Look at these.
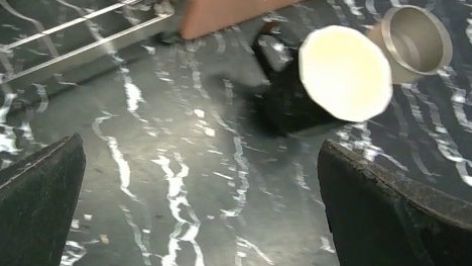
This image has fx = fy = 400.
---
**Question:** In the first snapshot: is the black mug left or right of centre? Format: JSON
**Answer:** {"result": "right"}

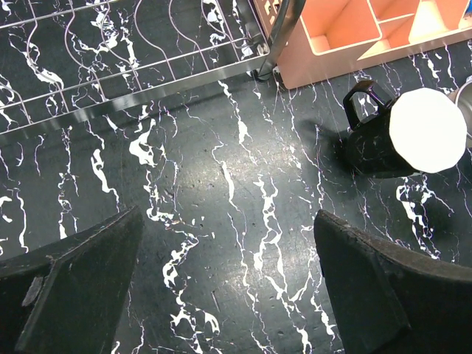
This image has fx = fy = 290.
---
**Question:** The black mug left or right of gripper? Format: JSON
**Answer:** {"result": "right"}

